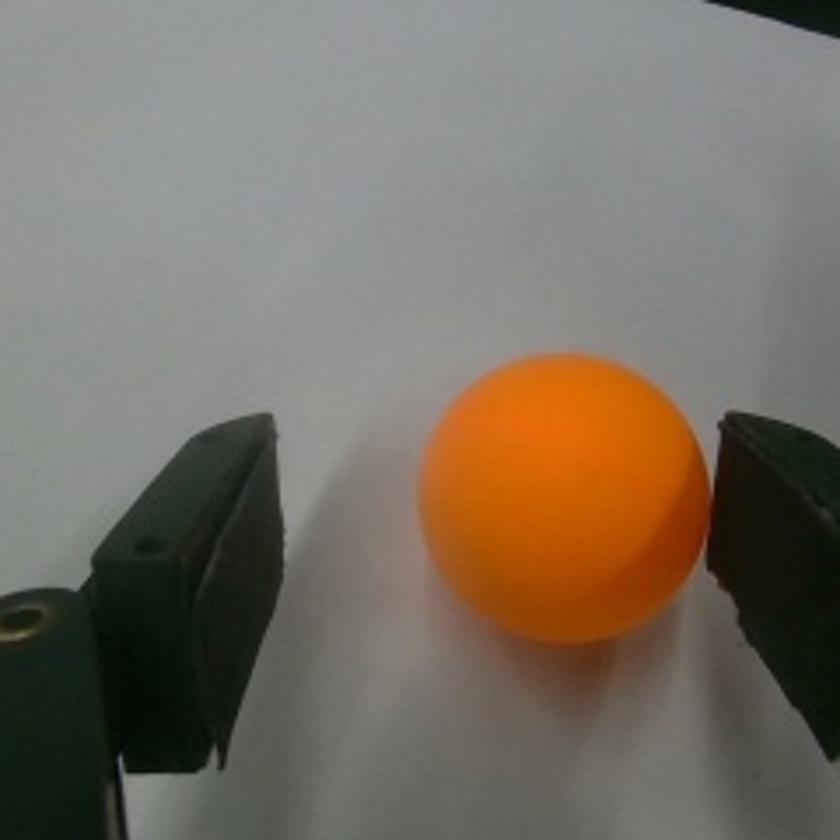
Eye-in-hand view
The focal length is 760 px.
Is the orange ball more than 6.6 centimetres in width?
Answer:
Nope.
